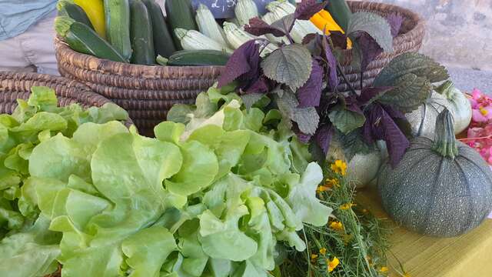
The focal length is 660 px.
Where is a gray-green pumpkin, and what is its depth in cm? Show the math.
Pixel: (438, 185)
Edges: (393, 218), (478, 154)
Apparent span = sqrt((478 - 393)^2 + (218 - 154)^2) = 106 px
True span: about 14.1 cm
Distance from the camera = focal length * true span / apparent span = 660 * 14.1 / 106 = 87.8 cm
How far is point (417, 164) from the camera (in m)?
0.876
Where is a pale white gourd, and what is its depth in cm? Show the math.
Pixel: (457, 105)
Edges: (447, 81), (466, 128)
Apparent span = sqrt((466 - 447)^2 + (128 - 81)^2) = 51 px
True span: about 8.1 cm
Distance from the camera = focal length * true span / apparent span = 660 * 8.1 / 51 = 104.8 cm
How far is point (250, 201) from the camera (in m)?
0.685
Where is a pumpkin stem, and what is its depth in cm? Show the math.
Pixel: (445, 135)
Edges: (443, 109), (447, 156)
Apparent span = sqrt((447 - 443)^2 + (156 - 109)^2) = 47 px
True span: about 6.2 cm
Distance from the camera = focal length * true span / apparent span = 660 * 6.2 / 47 = 87.1 cm
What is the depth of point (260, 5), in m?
1.260
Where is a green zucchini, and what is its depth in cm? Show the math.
Pixel: (85, 39)
Edges: (54, 21), (127, 61)
Apparent span = sqrt((127 - 54)^2 + (61 - 21)^2) = 83 px
True span: about 13.4 cm
Distance from the camera = focal length * true span / apparent span = 660 * 13.4 / 83 = 106.6 cm
